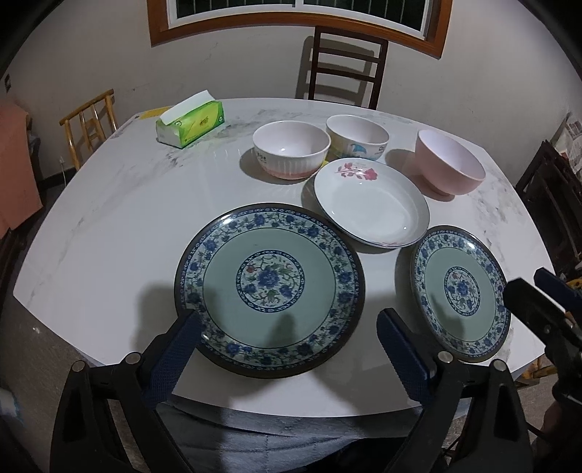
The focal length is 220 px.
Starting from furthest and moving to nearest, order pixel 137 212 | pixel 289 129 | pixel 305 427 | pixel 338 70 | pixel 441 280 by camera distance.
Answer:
pixel 338 70, pixel 289 129, pixel 137 212, pixel 441 280, pixel 305 427

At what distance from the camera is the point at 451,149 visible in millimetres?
342

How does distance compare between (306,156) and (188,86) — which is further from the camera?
(188,86)

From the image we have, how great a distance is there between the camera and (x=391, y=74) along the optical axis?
83.4 cm

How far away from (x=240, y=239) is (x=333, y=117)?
11.04 inches

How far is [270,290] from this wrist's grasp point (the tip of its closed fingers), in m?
0.10

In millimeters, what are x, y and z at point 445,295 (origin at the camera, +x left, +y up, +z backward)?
(-198, -61, -231)

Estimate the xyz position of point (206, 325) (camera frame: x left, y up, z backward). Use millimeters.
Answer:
(82, -76, -200)

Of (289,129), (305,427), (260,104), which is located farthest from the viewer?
(260,104)

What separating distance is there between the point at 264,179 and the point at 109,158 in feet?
1.44

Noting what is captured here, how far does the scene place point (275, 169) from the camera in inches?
11.73

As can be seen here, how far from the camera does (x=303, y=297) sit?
8.99 inches

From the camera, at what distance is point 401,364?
7.6 centimetres

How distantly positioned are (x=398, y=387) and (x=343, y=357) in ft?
0.23

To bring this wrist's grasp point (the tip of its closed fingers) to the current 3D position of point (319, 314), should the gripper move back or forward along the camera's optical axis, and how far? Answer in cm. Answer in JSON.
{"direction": "forward", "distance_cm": 8.6}

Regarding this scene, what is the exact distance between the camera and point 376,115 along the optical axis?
1.750 ft

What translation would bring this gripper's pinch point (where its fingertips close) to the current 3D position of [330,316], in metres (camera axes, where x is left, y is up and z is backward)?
(-0.040, -0.033, -0.083)

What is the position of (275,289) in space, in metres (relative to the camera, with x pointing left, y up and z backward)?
(0.015, -0.043, -0.232)

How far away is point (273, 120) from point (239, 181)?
0.24m

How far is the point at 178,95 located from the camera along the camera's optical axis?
3.061 feet

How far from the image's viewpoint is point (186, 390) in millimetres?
171

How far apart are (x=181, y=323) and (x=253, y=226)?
19.2cm

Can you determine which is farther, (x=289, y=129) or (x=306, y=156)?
(x=289, y=129)

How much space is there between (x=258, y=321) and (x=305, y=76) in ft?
3.88

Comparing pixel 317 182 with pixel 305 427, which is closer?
pixel 305 427

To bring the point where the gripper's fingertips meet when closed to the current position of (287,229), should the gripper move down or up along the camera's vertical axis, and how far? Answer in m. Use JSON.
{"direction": "up", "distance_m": 0.056}

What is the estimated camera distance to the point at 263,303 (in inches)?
8.77
